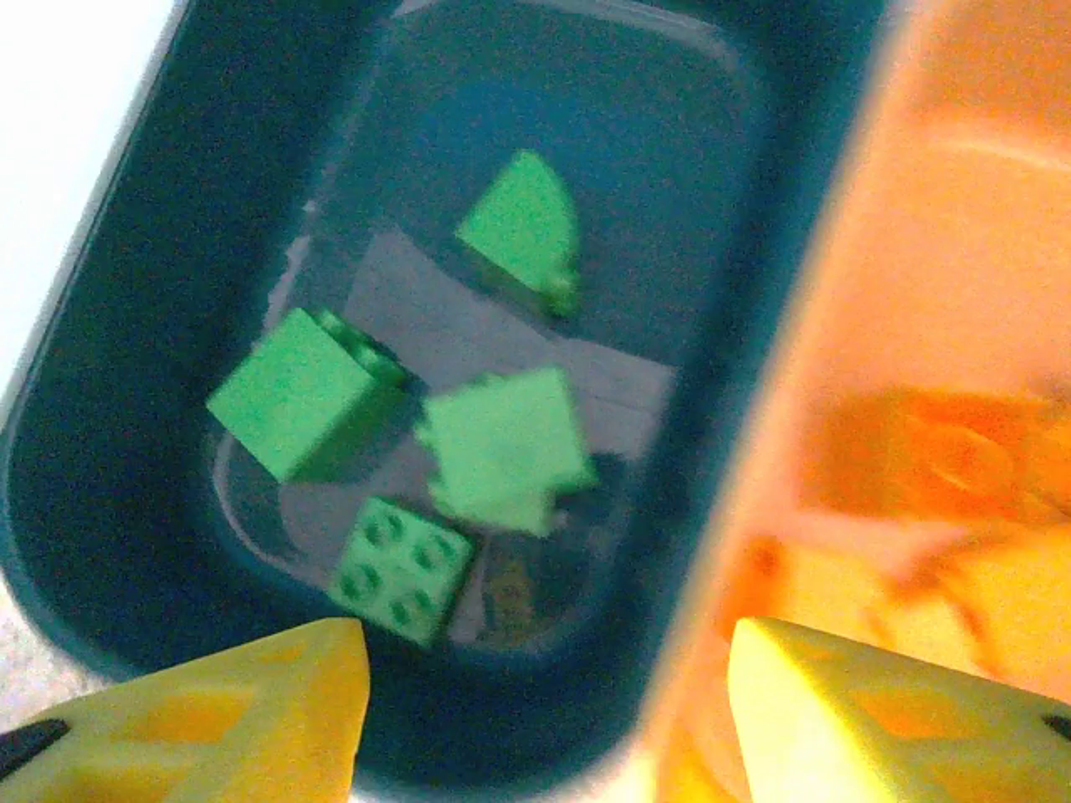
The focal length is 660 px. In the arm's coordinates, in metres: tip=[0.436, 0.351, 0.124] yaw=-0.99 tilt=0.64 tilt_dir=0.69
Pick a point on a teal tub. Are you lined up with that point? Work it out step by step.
Teal tub: pixel (84, 469)
Going straight down, the gripper lands at: (573, 587)
Gap right in the image ~ -0.127 m
Gap up in the image ~ 0.032 m
Image right, in the arm's axes = (cos(yaw), sin(yaw)) = (cos(-0.99), sin(-0.99)) = (0.549, -0.836)
Image up, in the arm's axes = (-sin(yaw), cos(yaw)) = (0.836, 0.549)
Move = gap right * image right + gap up * image up = -0.127 * (0.549, -0.836) + 0.032 * (0.836, 0.549) = (-0.043, 0.124) m
Goal = tip + move = (0.436, 0.351) + (-0.043, 0.124) = (0.393, 0.475) m
Distance to move = sqrt((-0.043)**2 + 0.124**2) = 0.131 m
Lined up (within 0.02 m)? 0.131 >= 0.02, so no
